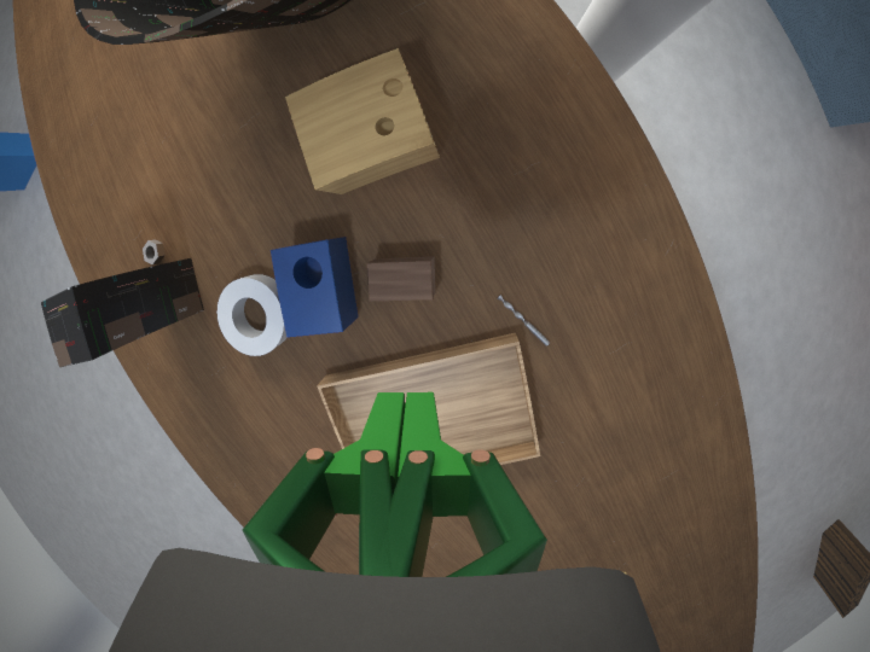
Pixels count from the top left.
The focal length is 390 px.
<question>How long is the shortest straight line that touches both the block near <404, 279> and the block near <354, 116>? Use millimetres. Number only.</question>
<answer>53</answer>
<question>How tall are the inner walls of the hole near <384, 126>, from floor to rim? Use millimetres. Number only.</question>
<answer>10</answer>
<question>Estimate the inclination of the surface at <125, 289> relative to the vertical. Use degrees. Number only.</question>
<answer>0</answer>
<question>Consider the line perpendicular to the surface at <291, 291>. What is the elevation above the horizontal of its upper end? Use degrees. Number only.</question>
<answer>90</answer>
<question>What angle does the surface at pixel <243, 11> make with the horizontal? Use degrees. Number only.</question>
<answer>69</answer>
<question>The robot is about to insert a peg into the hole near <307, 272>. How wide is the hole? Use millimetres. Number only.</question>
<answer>21</answer>
